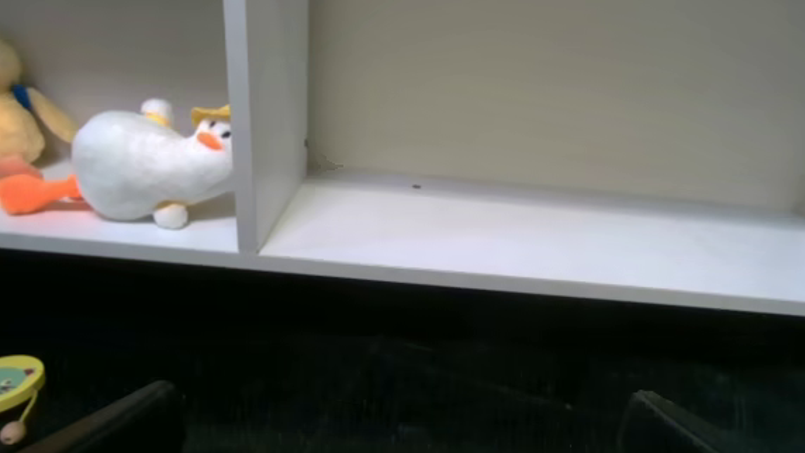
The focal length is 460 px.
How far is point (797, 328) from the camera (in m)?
0.457
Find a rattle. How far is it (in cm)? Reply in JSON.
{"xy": [0, 383], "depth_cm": 28.4}
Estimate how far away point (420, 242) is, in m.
0.346
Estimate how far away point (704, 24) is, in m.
0.417
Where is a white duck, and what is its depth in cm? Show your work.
Location: (149, 170)
Edges: (111, 219), (120, 111)
Size in the image = sqrt((120 - 111)^2 + (219 - 111)^2) = 108 px
Real size: about 7.4 cm
Distance from the camera = focal length * real size / size in the image = 460 * 7.4 / 108 = 31.5 cm
